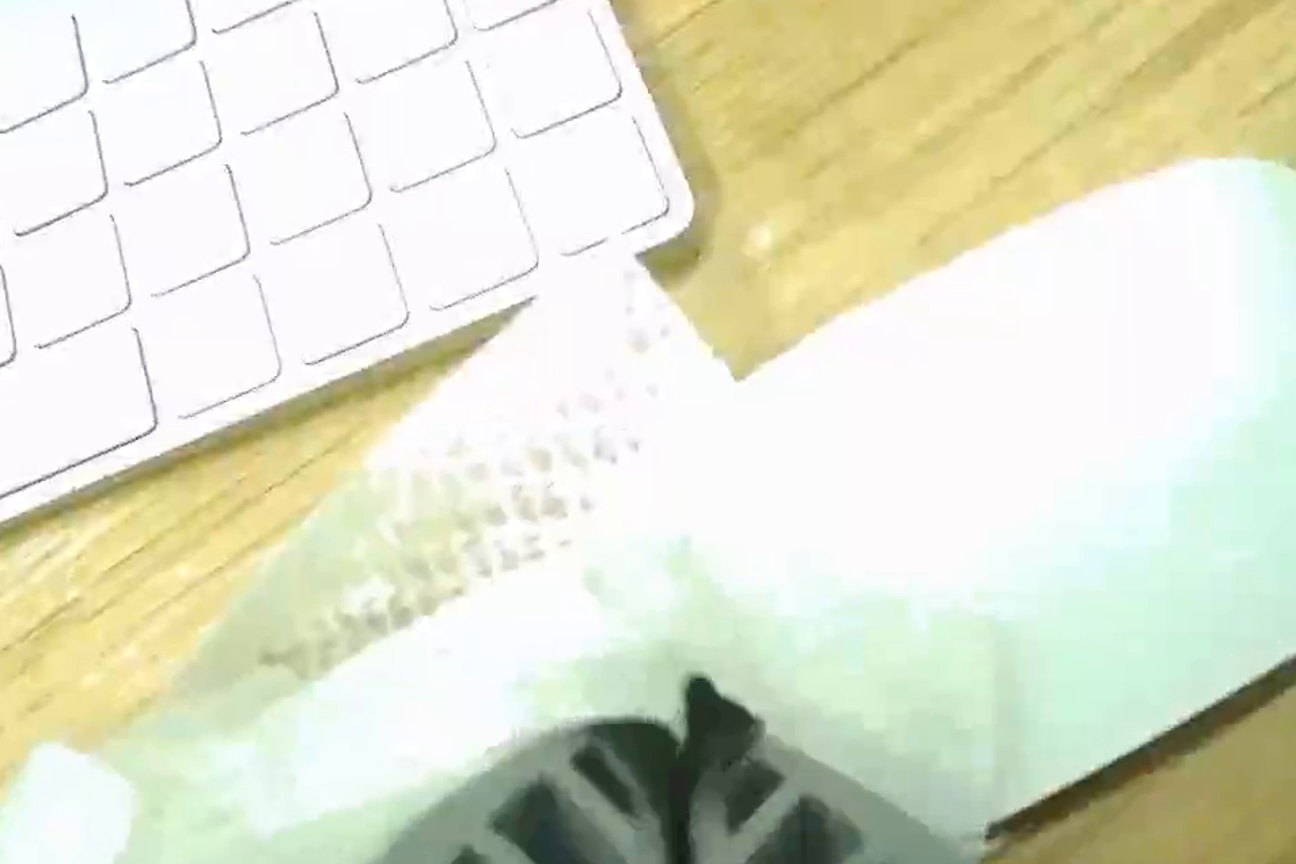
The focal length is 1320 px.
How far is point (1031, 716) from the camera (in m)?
0.136
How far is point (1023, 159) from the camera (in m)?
0.179
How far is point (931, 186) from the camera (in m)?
0.179
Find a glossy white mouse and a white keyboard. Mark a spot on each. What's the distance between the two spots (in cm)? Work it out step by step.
Glossy white mouse: at (1179, 421), depth ≈ 15.0 cm
White keyboard: at (261, 84), depth ≈ 18.9 cm
Difference across the image ≈ 12.7 cm
Depth difference = 18.9 − 15.0 = 3.9 cm
Straight-line distance = √(difference across the image² + depth difference²) = √(12.7² + 3.9²) = 13.3 cm
